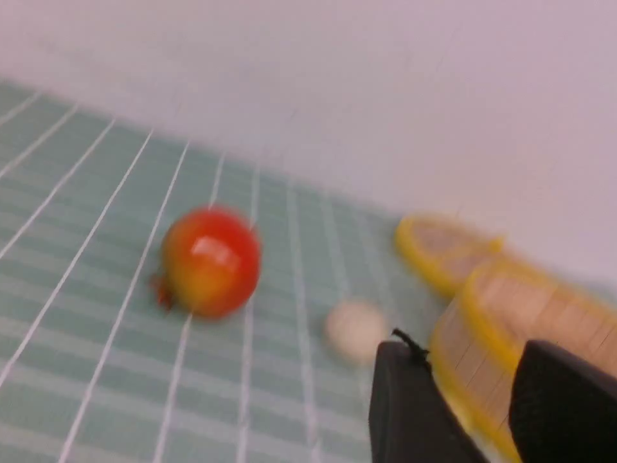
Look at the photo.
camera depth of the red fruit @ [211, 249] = 405 mm
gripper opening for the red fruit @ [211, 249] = 72 mm
